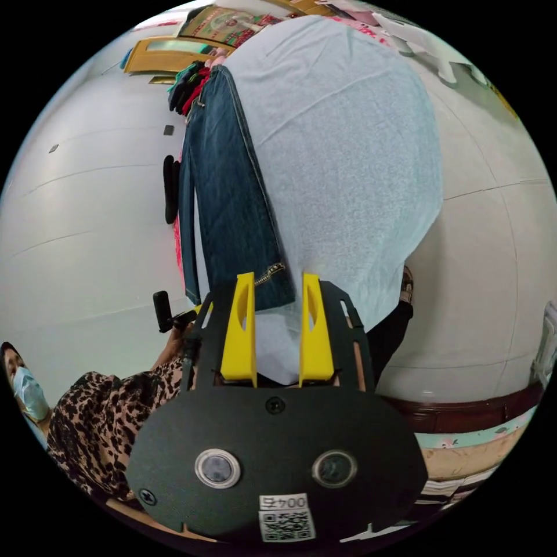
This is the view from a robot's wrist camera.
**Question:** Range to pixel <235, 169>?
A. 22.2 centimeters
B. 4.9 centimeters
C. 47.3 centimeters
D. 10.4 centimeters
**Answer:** A.

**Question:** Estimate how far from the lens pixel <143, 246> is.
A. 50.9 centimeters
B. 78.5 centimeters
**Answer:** B.

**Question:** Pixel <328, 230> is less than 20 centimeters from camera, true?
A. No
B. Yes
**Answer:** B.

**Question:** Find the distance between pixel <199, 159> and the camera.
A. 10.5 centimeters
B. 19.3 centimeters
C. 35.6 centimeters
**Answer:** C.

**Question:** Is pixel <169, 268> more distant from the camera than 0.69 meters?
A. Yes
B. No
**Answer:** A.

